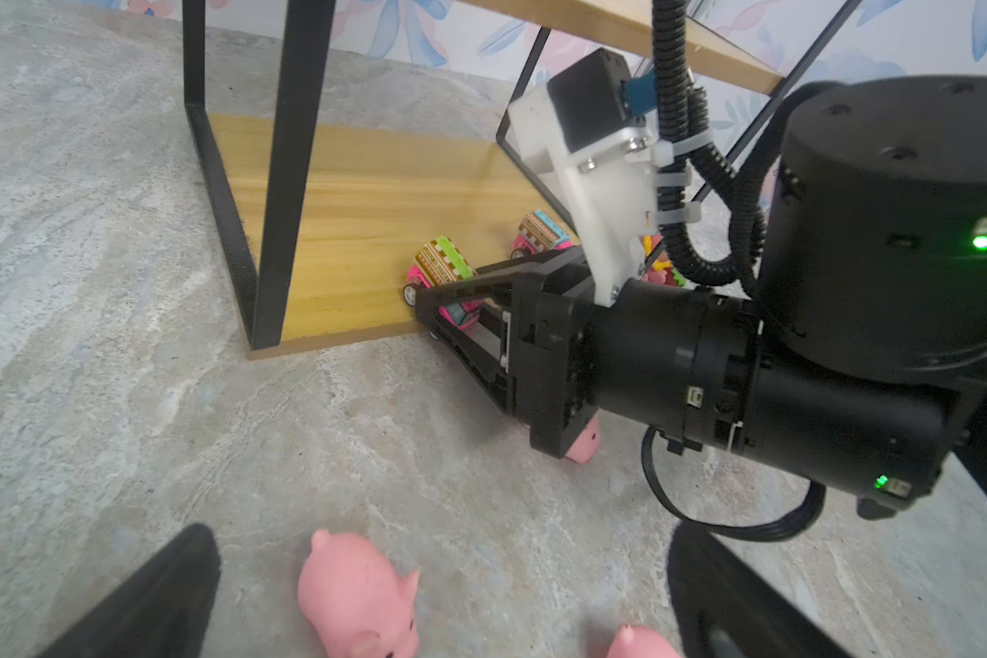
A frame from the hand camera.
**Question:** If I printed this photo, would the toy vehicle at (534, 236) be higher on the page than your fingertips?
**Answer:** Yes.

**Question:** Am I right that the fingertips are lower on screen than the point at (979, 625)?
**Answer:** No.

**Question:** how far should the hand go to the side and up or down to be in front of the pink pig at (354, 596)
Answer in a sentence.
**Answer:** The offset is 3 cm left and 7 cm down.

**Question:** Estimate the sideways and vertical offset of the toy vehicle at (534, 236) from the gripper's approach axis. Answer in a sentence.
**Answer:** The in-plane displacement from the gripper axis to the toy vehicle at (534, 236) amounts to 7 cm right and 4 cm down.

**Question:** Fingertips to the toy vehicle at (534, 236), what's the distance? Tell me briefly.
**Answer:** Close to 26 cm.

